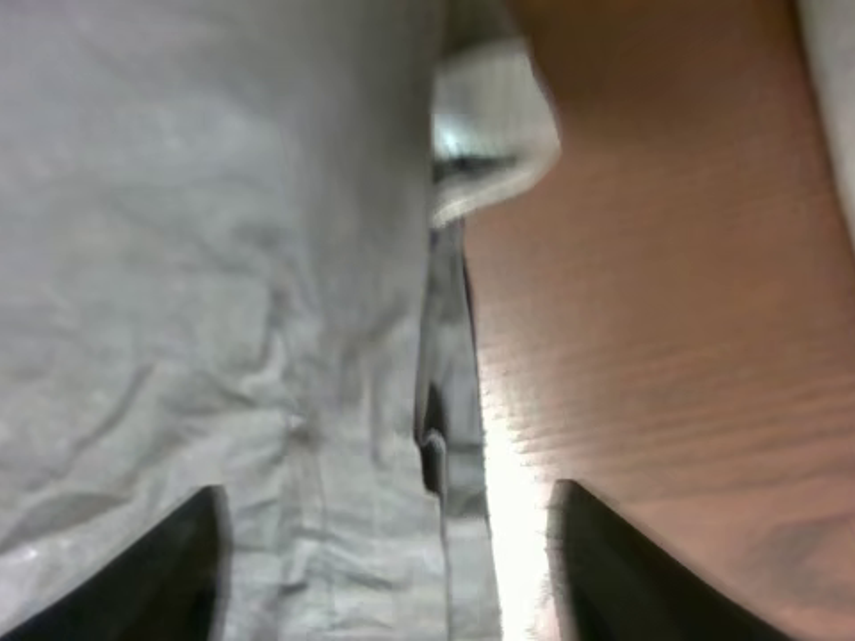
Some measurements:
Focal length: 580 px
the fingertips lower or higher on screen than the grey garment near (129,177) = lower
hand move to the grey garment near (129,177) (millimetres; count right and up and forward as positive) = (-86, 35, 120)
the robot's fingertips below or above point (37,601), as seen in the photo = above
